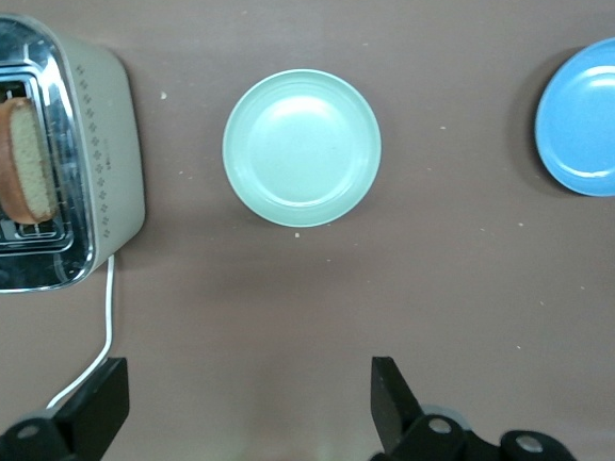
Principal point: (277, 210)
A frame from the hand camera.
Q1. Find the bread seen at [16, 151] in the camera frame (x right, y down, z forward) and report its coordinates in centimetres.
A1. -20.7, -4.6, 32.6

